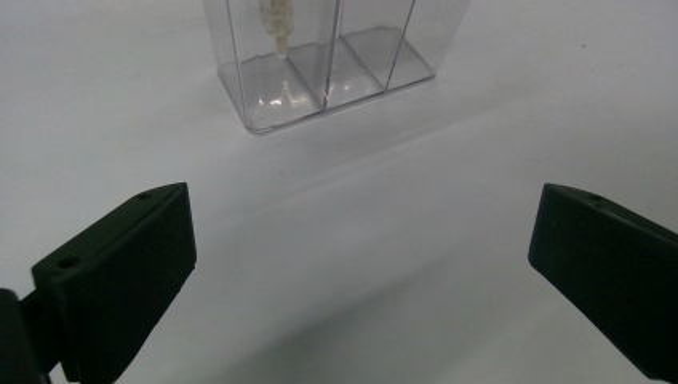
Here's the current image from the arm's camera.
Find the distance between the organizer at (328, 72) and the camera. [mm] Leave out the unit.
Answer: 172
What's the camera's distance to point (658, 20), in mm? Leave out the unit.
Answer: 298
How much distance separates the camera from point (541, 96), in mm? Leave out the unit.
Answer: 228
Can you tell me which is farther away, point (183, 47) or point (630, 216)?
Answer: point (183, 47)
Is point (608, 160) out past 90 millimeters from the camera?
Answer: yes
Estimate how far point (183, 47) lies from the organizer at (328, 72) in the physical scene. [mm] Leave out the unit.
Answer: 105
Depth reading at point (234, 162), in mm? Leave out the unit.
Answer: 175
